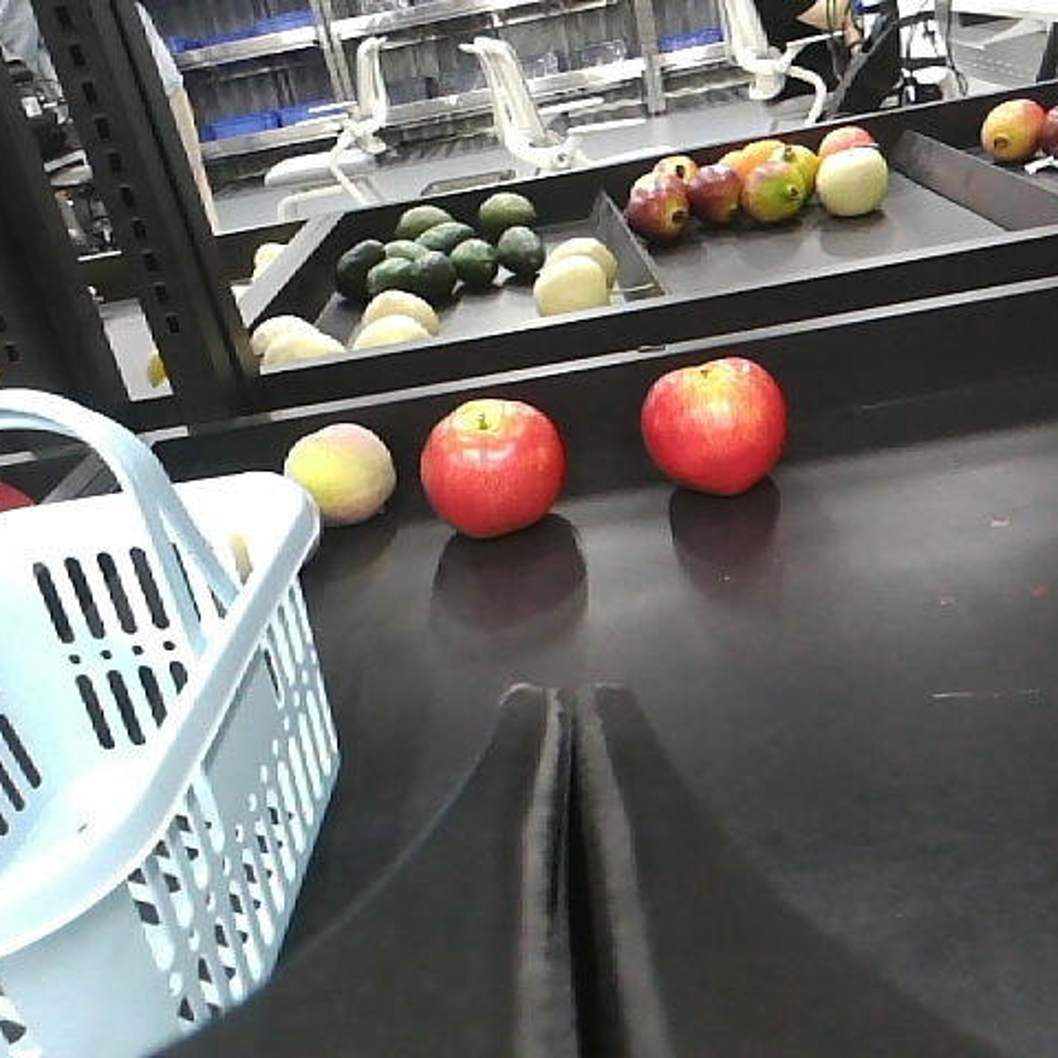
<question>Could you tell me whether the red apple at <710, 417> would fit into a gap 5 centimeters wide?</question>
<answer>no</answer>
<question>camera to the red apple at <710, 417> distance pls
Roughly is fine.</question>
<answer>0.71 meters</answer>
